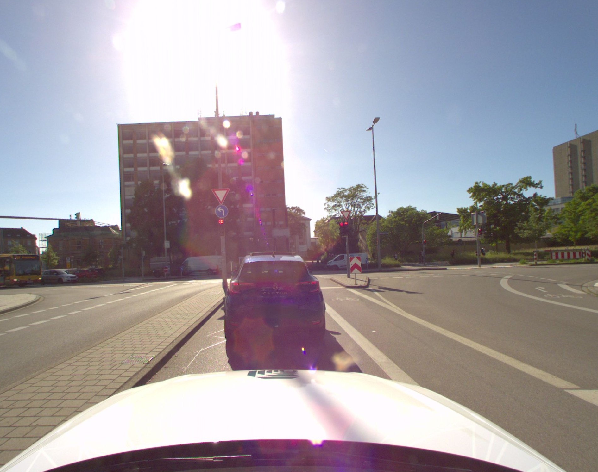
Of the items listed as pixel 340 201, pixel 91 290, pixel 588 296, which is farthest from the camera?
pixel 340 201

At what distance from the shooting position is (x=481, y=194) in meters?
50.1

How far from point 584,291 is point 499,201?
134 ft

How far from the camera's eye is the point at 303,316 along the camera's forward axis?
199 inches

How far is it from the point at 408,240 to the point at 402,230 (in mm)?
10853

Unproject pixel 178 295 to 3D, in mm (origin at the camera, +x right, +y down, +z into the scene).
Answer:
(-5002, 2417, 12044)

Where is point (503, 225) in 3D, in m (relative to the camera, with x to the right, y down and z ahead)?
(27.87, -1.25, 45.85)

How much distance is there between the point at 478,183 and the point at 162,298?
50.6 m

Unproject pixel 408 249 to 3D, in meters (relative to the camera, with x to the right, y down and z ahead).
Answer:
(19.47, 2.62, 57.92)

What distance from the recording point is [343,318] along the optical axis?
7.27m

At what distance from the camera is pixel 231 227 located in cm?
5448

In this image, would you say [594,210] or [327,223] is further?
[327,223]

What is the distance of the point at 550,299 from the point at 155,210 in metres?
49.9

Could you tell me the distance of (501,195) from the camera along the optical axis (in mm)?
51040

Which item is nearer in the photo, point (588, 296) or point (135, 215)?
point (588, 296)

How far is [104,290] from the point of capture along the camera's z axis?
1711 cm

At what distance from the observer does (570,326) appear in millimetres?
6620

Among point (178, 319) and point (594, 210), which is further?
point (594, 210)

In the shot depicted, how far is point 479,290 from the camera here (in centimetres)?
1211

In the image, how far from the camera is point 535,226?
39.9m

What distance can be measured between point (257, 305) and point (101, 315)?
585 cm

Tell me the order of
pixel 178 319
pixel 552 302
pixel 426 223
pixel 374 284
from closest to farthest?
pixel 178 319, pixel 552 302, pixel 374 284, pixel 426 223

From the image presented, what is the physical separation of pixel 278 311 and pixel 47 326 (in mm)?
6267
